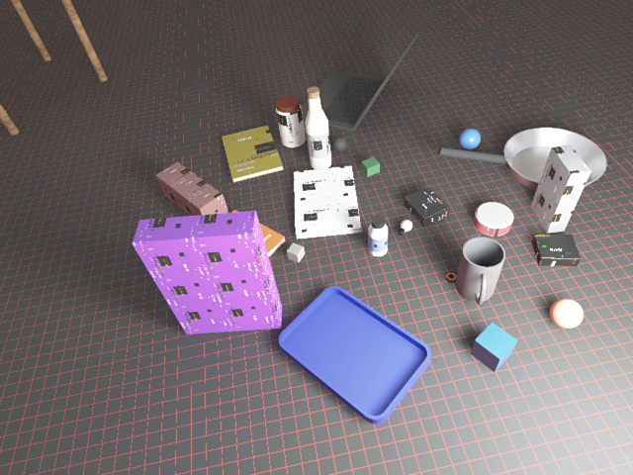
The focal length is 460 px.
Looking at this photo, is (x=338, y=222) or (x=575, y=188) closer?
(x=575, y=188)

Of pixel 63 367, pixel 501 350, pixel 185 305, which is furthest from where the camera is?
pixel 63 367

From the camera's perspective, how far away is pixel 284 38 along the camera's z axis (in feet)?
6.077

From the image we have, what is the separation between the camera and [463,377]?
85.4cm

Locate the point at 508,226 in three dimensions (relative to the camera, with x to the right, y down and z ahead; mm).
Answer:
(439, -26, 1050)

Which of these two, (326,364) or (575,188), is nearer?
(326,364)

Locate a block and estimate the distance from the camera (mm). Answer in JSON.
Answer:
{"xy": [296, 252], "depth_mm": 1056}

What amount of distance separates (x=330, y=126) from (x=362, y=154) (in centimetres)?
16.6

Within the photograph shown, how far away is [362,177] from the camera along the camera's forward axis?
1.249 meters

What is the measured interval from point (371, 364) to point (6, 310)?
2.770 ft

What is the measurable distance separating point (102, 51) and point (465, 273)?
1781 mm

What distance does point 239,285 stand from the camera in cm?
84.5

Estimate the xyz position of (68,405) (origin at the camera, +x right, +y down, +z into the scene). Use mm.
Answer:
(-481, 325, 892)

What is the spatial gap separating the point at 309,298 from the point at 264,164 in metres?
0.472

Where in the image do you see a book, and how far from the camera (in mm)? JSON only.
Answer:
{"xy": [325, 203], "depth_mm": 1172}

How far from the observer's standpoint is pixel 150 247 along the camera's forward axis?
0.763 meters

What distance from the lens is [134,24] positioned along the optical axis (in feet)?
6.853

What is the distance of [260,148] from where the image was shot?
135.6 cm

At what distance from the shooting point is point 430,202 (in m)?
1.121

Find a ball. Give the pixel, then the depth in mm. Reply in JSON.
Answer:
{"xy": [470, 139], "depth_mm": 1243}
